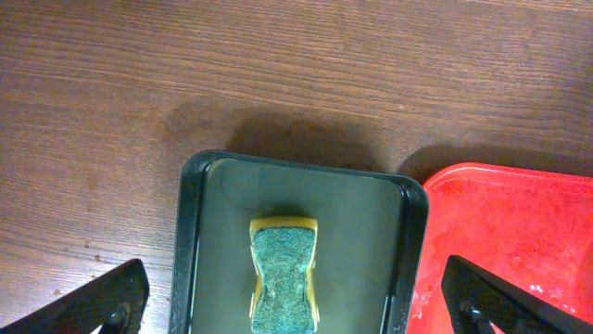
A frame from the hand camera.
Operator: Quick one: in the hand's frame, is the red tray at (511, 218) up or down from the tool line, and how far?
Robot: You'd move 8.4 cm down.
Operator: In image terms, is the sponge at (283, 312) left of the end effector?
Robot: yes
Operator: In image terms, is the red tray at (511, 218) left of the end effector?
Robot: no
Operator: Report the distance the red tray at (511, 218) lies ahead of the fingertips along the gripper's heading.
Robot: Estimated 14.7 cm.
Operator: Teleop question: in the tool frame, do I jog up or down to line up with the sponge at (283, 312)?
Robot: Shift down.
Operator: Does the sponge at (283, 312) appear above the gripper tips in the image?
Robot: No.
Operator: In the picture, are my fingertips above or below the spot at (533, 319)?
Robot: The fingertips appear above the spot at (533, 319) in the picture.
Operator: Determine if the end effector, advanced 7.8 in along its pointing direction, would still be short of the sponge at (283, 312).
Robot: no
